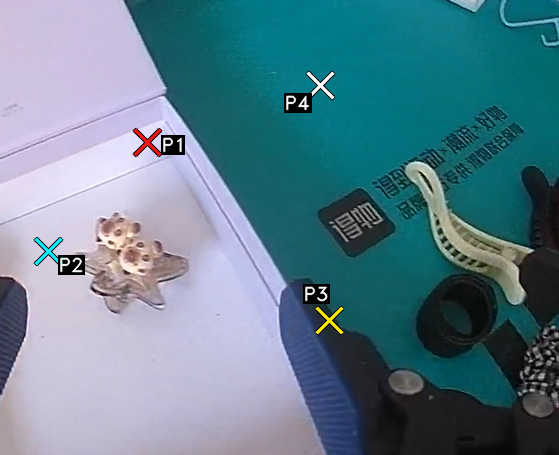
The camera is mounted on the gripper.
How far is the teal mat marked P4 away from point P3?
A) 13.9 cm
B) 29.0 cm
B)
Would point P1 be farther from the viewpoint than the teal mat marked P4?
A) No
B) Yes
A)
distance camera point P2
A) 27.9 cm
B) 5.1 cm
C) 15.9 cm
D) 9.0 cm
A)
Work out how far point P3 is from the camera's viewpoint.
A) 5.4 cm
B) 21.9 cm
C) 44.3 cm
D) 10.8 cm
D)
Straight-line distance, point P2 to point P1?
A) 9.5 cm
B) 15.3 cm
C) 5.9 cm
A)
